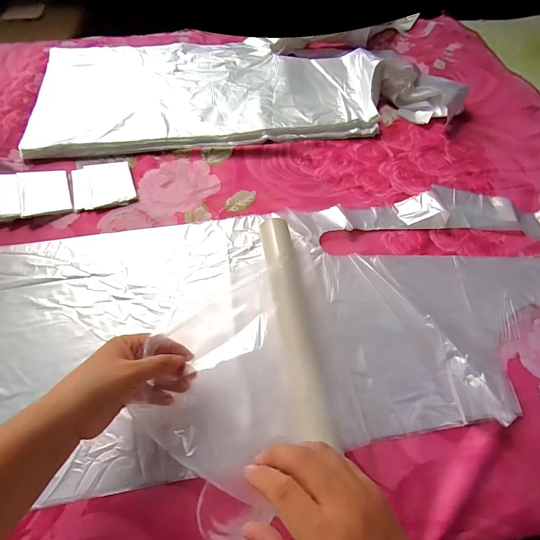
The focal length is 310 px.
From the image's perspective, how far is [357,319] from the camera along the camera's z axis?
381 mm

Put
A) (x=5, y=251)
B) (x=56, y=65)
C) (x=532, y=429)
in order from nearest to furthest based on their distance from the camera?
1. (x=532, y=429)
2. (x=5, y=251)
3. (x=56, y=65)

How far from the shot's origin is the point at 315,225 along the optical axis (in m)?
0.44

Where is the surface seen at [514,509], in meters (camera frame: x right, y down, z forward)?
(0.226, 0.221, 0.288)

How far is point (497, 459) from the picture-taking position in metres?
0.31

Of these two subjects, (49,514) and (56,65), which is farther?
(56,65)

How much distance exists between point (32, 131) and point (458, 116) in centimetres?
71.5

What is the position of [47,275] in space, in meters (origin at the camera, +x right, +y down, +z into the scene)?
(-0.290, 0.007, 0.405)

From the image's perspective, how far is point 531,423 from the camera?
1.069 feet

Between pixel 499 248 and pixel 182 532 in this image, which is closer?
pixel 182 532

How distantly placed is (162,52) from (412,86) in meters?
0.48

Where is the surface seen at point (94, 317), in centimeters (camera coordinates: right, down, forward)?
(-21.4, 5.8, 37.9)

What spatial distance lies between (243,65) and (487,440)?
27.60 inches

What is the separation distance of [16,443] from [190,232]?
0.29 m

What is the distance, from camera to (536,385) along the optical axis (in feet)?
1.13

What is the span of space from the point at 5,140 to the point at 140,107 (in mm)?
220

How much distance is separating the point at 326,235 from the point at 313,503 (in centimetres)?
32.1

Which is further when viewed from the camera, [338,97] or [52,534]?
[338,97]

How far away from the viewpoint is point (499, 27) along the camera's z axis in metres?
0.68

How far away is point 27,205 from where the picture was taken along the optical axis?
0.44m

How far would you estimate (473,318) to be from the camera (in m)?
0.38

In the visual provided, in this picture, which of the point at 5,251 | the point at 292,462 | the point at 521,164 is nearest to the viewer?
the point at 292,462

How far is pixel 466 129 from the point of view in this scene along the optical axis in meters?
0.55
